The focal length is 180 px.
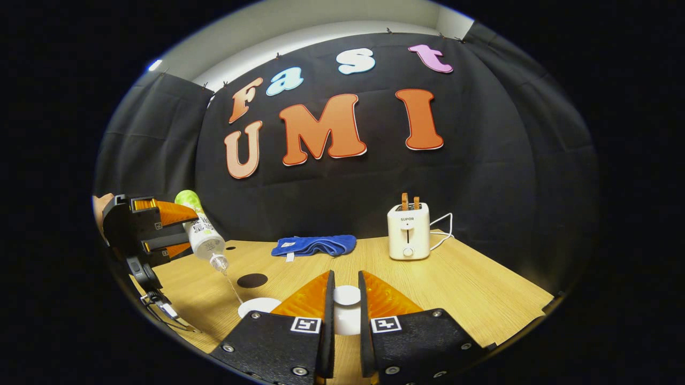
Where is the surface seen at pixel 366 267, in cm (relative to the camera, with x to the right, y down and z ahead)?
(6.4, 22.1, 43.7)

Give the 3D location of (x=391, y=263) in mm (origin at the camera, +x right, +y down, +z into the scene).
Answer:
(134, 211, 436)

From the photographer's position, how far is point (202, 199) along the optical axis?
2.836 ft

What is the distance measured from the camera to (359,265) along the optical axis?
1.506ft

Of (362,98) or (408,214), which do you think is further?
(362,98)

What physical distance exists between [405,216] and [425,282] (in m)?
0.197

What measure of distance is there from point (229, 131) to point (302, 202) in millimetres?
710

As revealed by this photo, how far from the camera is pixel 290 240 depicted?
69.8 cm

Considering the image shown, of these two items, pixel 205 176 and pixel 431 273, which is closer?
pixel 431 273

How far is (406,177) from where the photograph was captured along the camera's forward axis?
23.50 inches

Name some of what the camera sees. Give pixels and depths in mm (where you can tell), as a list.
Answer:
- white teacup lid (347,295): 109 mm
- toaster (408,231): 414 mm
- blue cloth (314,245): 591 mm
- bottle (202,235)
- wooden table (481,289)
- dark round coaster (252,279): 388 mm

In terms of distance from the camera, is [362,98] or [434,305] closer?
[434,305]

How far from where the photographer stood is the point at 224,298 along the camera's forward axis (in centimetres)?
26.9

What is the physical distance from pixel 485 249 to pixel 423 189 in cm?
39.7

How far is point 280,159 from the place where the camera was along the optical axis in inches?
28.10

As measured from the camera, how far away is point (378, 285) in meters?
0.116

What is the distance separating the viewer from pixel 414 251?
1.338 feet

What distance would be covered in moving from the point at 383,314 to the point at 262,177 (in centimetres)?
80.3
